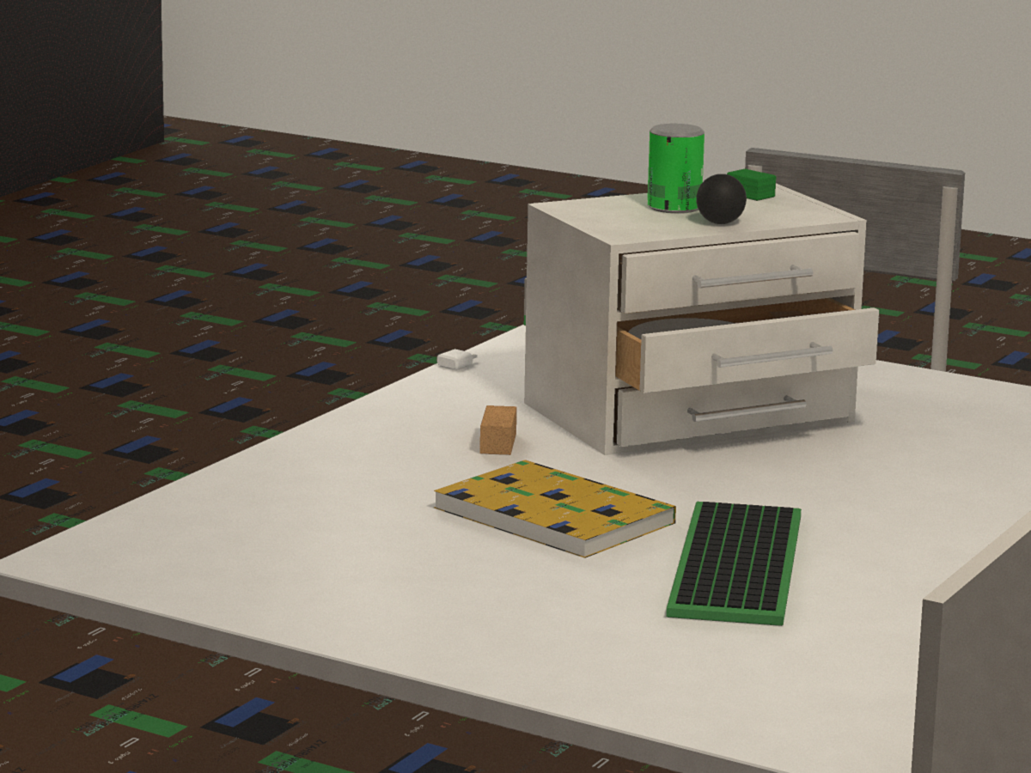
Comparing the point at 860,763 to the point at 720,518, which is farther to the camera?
the point at 720,518

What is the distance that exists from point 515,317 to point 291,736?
2689 millimetres

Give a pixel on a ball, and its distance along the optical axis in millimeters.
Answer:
(721,198), 3512 millimeters

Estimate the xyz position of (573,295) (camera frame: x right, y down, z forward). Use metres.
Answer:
(0.077, -0.120, 3.545)

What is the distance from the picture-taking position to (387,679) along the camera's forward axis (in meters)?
2.816

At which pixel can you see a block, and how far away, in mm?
(756, 184), 3680 mm

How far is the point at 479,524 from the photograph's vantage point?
3.251 meters

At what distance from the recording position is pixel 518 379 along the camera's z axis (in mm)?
3835

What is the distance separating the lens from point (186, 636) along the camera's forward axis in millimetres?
2946

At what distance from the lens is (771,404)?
3.552m

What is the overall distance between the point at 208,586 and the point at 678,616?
535 millimetres

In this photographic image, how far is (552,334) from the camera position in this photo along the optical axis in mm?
3619

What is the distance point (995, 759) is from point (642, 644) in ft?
1.384

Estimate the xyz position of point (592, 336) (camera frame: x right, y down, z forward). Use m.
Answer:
(0.101, -0.066, 3.507)

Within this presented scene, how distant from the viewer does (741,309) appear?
375.7cm

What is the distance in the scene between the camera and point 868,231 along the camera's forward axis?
197.09 inches

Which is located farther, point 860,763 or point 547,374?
point 547,374

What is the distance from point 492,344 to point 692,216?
0.521m

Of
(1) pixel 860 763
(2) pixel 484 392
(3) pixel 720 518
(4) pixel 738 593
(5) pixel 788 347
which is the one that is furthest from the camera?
(2) pixel 484 392
